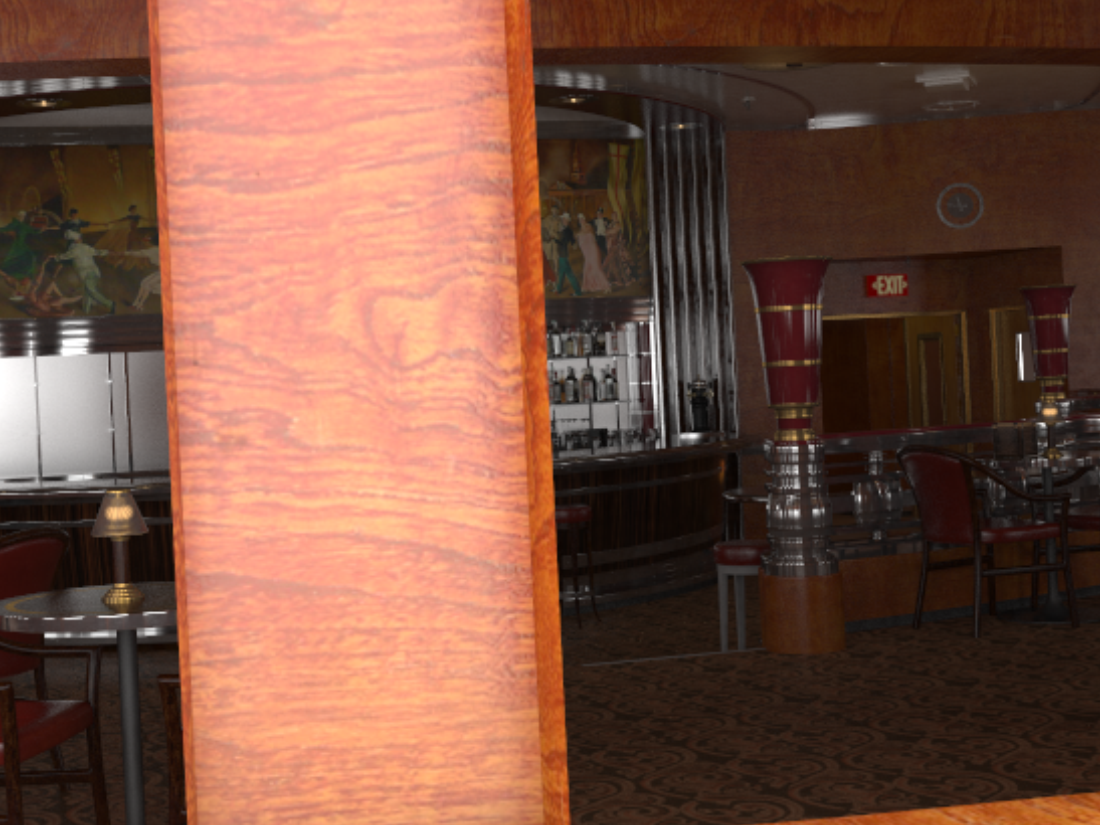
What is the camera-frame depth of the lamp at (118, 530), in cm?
412.5
